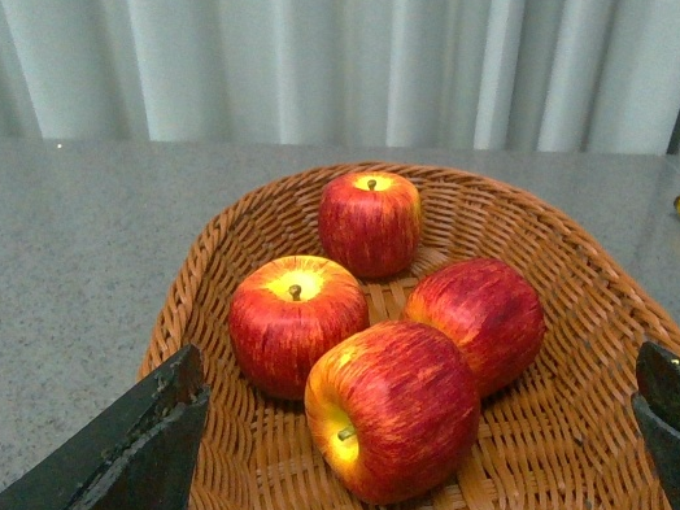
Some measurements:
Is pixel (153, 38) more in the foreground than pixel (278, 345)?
no
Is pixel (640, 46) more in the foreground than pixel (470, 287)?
no
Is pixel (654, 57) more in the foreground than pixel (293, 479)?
no
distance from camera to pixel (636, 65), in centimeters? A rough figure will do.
58
